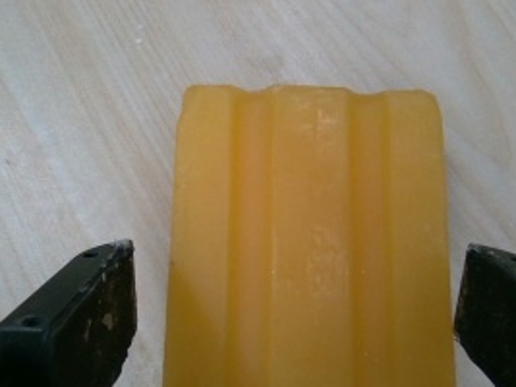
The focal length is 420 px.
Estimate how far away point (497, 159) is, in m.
0.144
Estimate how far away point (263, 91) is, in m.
0.118
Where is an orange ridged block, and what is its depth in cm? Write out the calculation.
Location: (310, 357)
Edges: (171, 275), (447, 275)
Size in pixels = 447 - 171 = 276 px
Real size ≈ 7.3 cm
Distance from the camera = focal length × real size / size in pixels = 420 × 7.3 / 276 = 11.1 cm
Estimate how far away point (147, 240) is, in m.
0.138
